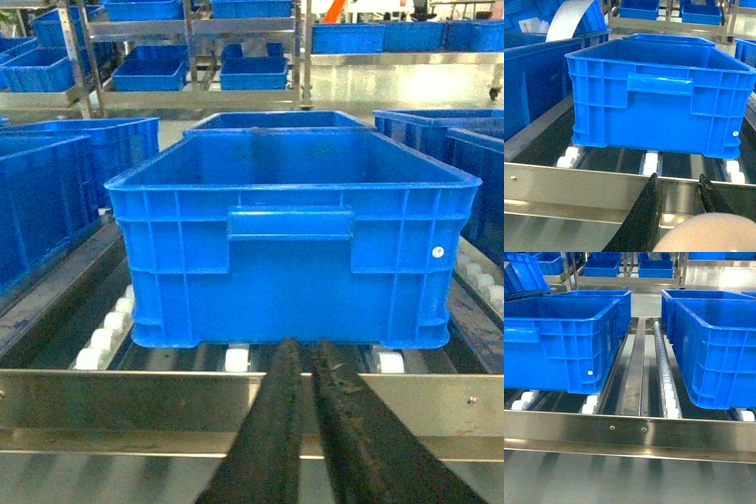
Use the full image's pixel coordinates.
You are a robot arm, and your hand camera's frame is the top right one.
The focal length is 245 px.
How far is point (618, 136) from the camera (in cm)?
42.9
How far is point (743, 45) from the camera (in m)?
1.055
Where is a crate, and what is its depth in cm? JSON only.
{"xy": [659, 102], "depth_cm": 39.8}
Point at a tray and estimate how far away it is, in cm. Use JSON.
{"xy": [658, 118], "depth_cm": 41.1}
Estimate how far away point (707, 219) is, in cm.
7.3
